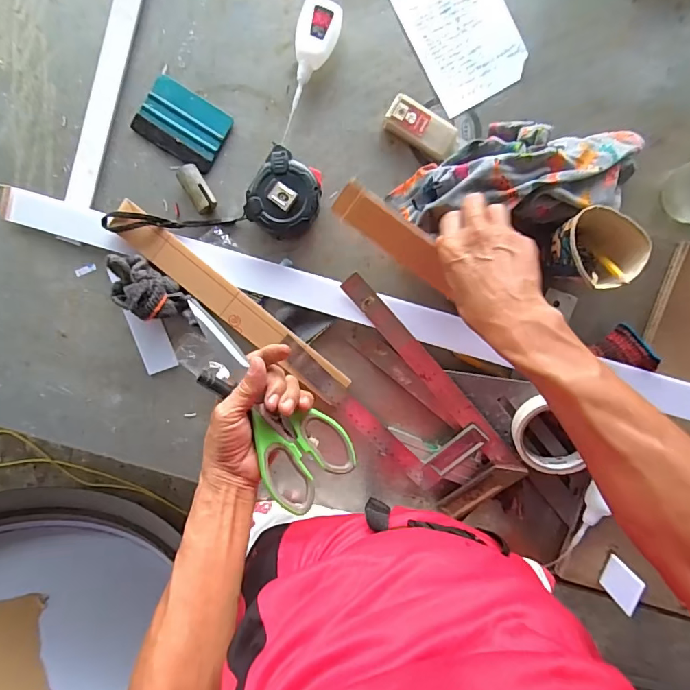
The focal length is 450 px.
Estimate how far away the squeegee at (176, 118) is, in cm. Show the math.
Edge pixels: (144, 100), (221, 149)
Actual size ~ 10.5 cm
Apparent size = sqrt((221 - 144)**2 + (149 - 100)**2) = 91 px
Distance from the camera = focal length * actual size / apparent size = 450 * 10.5 / 91 = 51.9 cm
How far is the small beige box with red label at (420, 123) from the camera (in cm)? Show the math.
Edge pixels: (389, 106), (455, 151)
Actual size ~ 9.0 cm
Apparent size = sqrt((455 - 389)**2 + (151 - 106)**2) = 80 px
Distance from the camera = focal length * actual size / apparent size = 450 * 9.0 / 80 = 50.6 cm
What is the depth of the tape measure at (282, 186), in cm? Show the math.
Edge pixels: (312, 168), (270, 234)
Actual size ~ 8.8 cm
Apparent size = sqrt((312 - 270)**2 + (234 - 168)**2) = 78 px
Distance from the camera = focal length * actual size / apparent size = 450 * 8.8 / 78 = 50.8 cm
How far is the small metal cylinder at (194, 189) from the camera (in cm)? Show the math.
Edge pixels: (182, 164), (211, 213)
Actual size ~ 6.4 cm
Apparent size = sqrt((211 - 182)**2 + (213 - 164)**2) = 57 px
Distance from the camera = focal length * actual size / apparent size = 450 * 6.4 / 57 = 50.5 cm
